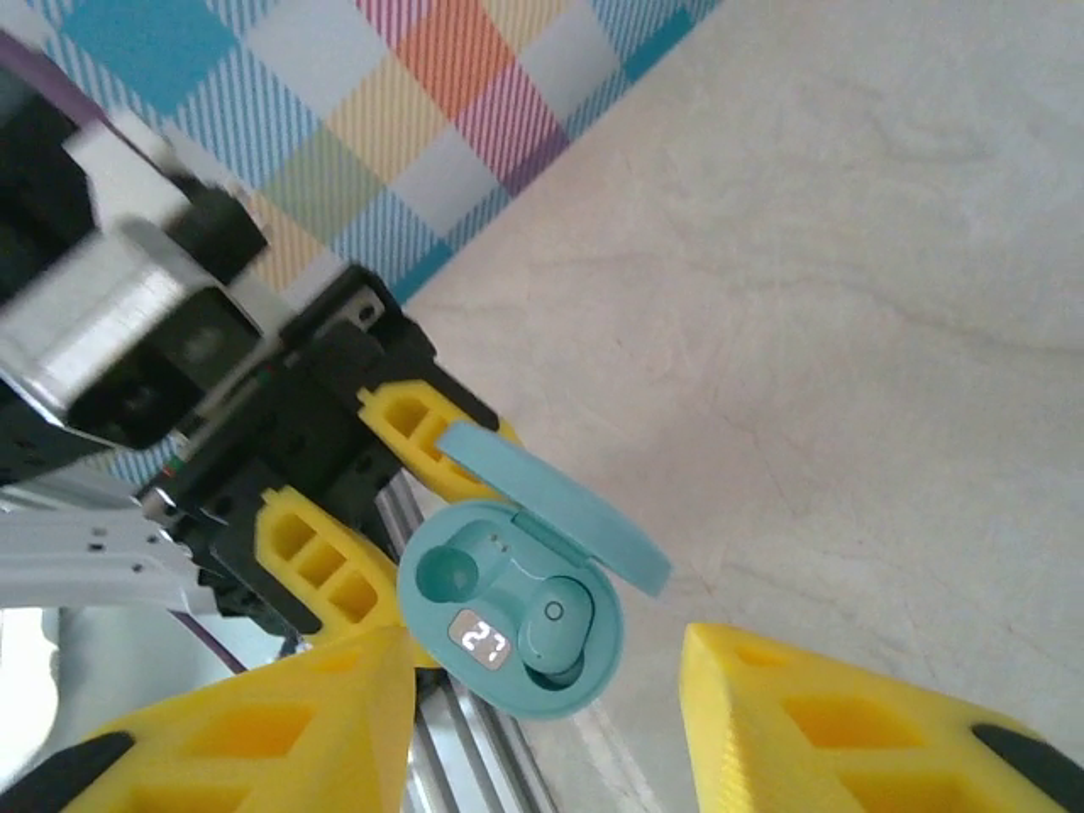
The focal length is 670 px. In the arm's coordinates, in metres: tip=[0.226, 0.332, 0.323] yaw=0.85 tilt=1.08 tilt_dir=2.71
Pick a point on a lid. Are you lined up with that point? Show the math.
Lid: pixel (573, 512)
Going straight down, the gripper lands at: (845, 764)
Gap right in the picture ≈ -0.006 m
Gap up in the picture ≈ 0.031 m
Picture right, in the arm's axes = (cos(yaw), sin(yaw)) = (cos(0.85), sin(0.85)) = (0.660, 0.751)
Picture up, in the arm's axes = (-sin(yaw), cos(yaw)) = (-0.751, 0.660)
Move = gap right · picture right + gap up · picture up = -0.006 · (0.660, 0.751) + 0.031 · (-0.751, 0.660) = (-0.027, 0.016) m
Goal = tip + move = (0.226, 0.332) + (-0.027, 0.016) = (0.199, 0.348) m
Length of the move = √((-0.027)² + 0.016²) = 0.031 m
Lined up (within 0.02 m)? 0.031 ≥ 0.02, so no
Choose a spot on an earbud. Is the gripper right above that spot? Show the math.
Earbud: pixel (554, 627)
Going straight down, the gripper lands at: (845, 764)
Gap right in the picture ≈ -0.024 m
Gap up in the picture ≈ 0.016 m
Picture right, in the arm's axes = (cos(yaw), sin(yaw)) = (cos(0.85), sin(0.85)) = (0.660, 0.751)
Picture up, in the arm's axes = (-sin(yaw), cos(yaw)) = (-0.751, 0.660)
Move = gap right · picture right + gap up · picture up = -0.024 · (0.660, 0.751) + 0.016 · (-0.751, 0.660) = (-0.028, -0.007) m
Goal = tip + move = (0.226, 0.332) + (-0.028, -0.007) = (0.198, 0.325) m
Length of the move = √((-0.028)² + (-0.007)²) = 0.029 m
Lined up (within 0.02 m)? 0.029 ≥ 0.02, so no
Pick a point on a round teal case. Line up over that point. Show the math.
Round teal case: pixel (505, 593)
Going straight down, the gripper lands at: (845, 764)
Gap right in the picture ≈ -0.037 m
Gap up in the picture ≈ 0.026 m
Picture right, in the arm's axes = (cos(yaw), sin(yaw)) = (cos(0.85), sin(0.85)) = (0.660, 0.751)
Picture up, in the arm's axes = (-sin(yaw), cos(yaw)) = (-0.751, 0.660)
Move = gap right · picture right + gap up · picture up = -0.037 · (0.660, 0.751) + 0.026 · (-0.751, 0.660) = (-0.044, -0.011) m
Goal = tip + move = (0.226, 0.332) + (-0.044, -0.011) = (0.182, 0.321) m
Length of the move = √((-0.044)² + (-0.011)²) = 0.045 m
Lined up before the move (within 0.02 m)? 0.045 ≥ 0.02, so no
